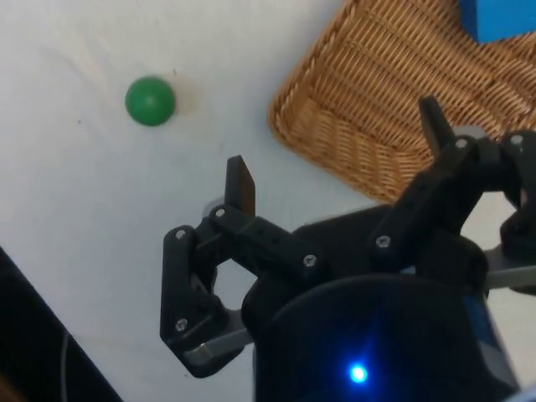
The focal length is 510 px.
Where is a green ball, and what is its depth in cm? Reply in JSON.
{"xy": [152, 100], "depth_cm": 44.2}
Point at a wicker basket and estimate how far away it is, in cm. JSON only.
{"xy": [377, 100], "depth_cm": 45.2}
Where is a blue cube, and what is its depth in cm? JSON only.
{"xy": [498, 17], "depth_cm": 35.6}
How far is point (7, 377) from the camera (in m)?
0.861
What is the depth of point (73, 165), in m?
0.532
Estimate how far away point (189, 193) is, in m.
0.545
